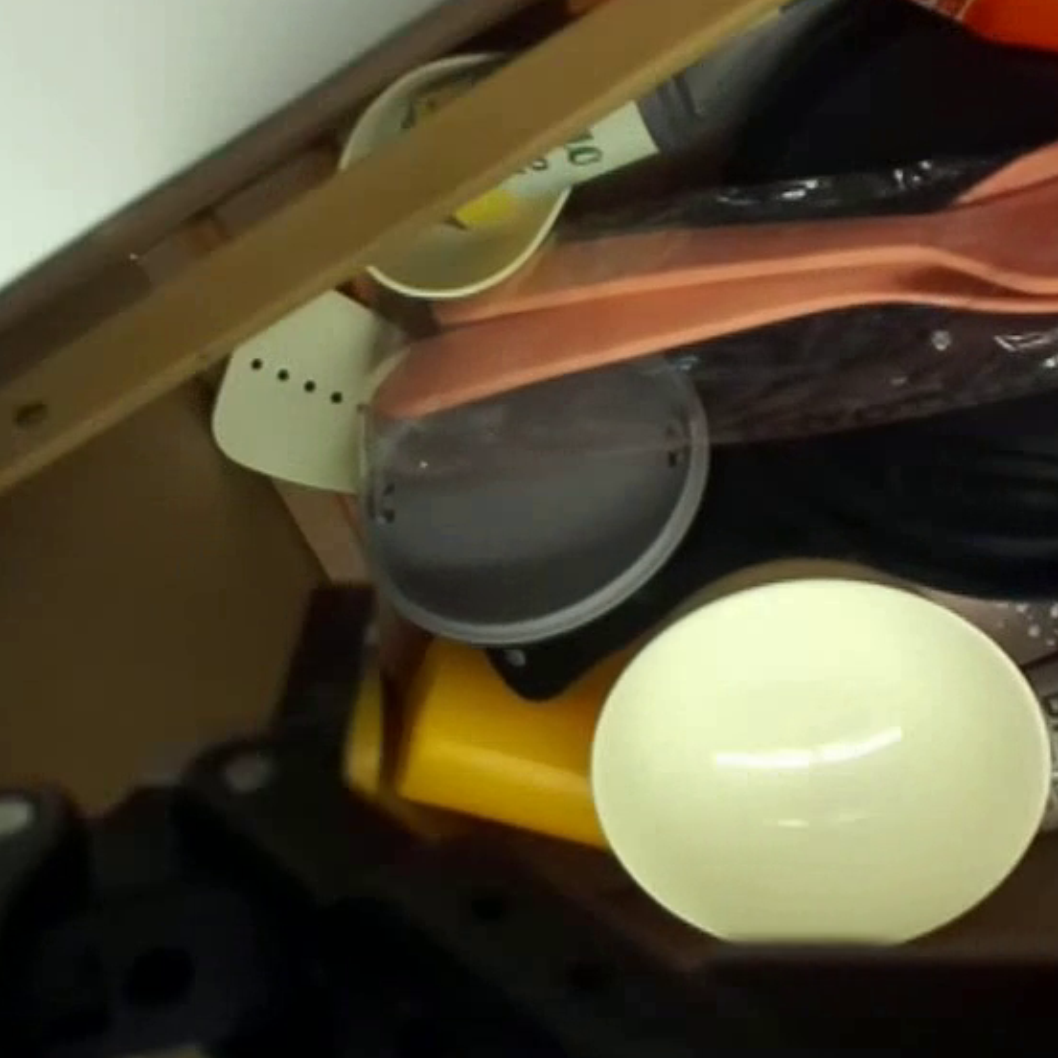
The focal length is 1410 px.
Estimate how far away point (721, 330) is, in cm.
27.0
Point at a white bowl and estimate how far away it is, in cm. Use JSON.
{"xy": [817, 750], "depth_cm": 25.5}
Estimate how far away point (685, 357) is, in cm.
27.1
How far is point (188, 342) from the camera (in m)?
0.200
